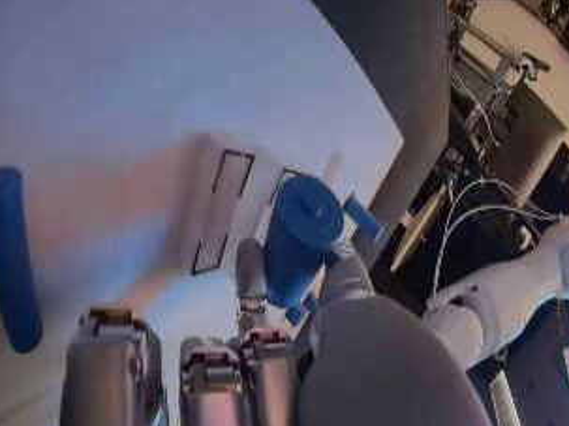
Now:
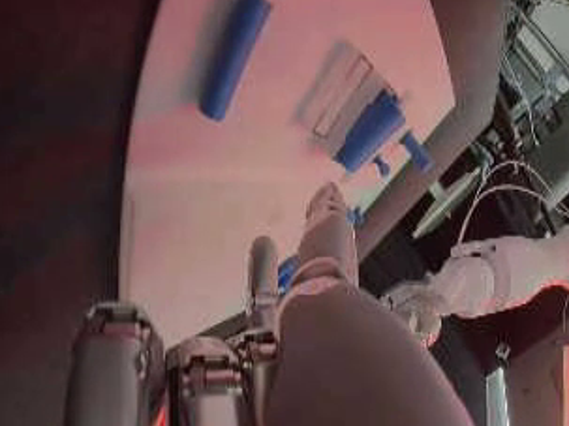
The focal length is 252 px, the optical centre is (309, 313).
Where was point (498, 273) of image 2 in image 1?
[485, 315]
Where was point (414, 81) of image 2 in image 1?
[341, 140]
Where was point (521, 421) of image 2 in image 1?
[531, 417]
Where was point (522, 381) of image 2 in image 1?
[526, 377]
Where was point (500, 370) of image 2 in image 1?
[501, 373]
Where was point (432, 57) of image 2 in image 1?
[359, 99]
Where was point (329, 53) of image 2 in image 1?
[183, 165]
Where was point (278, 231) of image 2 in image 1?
hidden
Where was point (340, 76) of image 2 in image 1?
[208, 190]
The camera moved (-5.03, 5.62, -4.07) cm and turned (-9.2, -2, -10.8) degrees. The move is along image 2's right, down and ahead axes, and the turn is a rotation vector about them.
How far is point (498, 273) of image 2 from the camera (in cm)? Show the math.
Same point in image 1: (485, 315)
Lens distortion: too large to triangulate
Depth by eye ≈ 36.8 cm
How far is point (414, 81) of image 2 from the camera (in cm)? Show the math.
Same point in image 1: (341, 140)
Lens distortion: too large to triangulate
Depth by eye ≈ 19.4 cm
